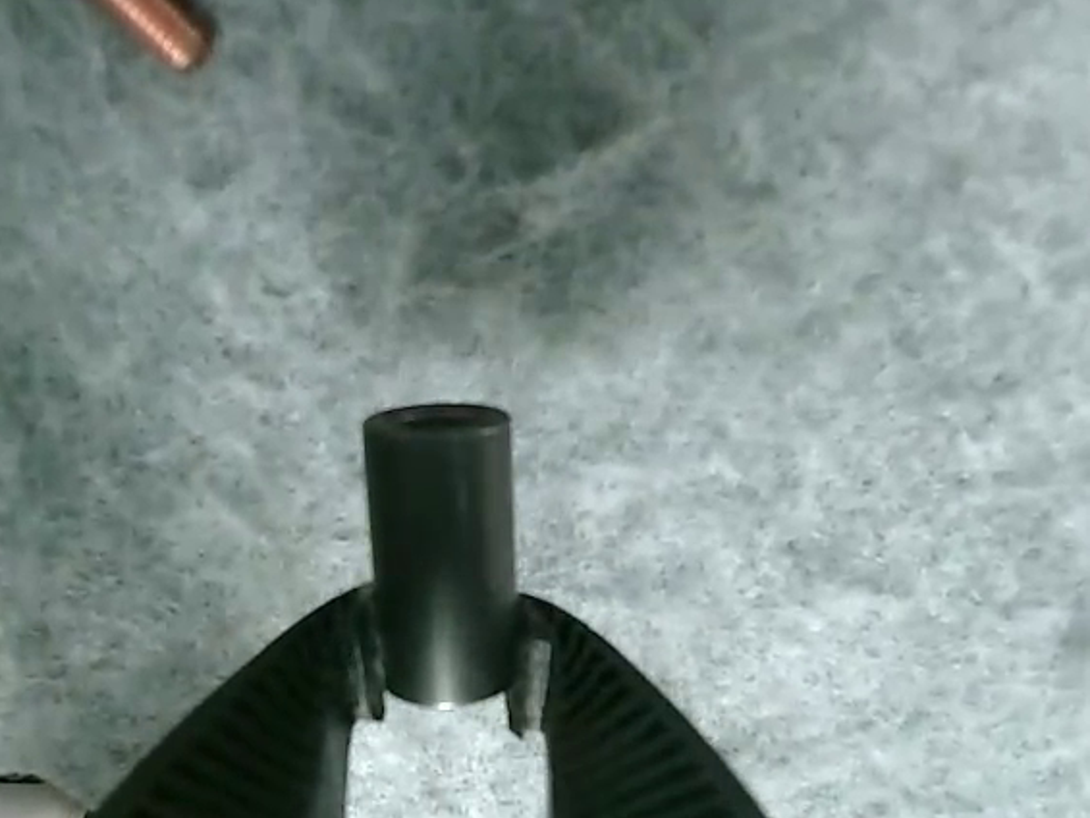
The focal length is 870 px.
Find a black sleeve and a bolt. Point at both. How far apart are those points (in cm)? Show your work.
Black sleeve: at (440, 545), depth ≈ 10.9 cm
Bolt: at (155, 22), depth ≈ 13.1 cm
Offset across the image ≈ 8.8 cm
Depth offset = 13.1 - 10.9 = 2.2 cm
Straight-line distance = √(offset across the image² + depth offset²) = √(8.8² + 2.2²) = 9.1 cm
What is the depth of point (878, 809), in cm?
19.6
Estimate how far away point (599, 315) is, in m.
0.154
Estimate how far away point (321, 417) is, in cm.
15.7
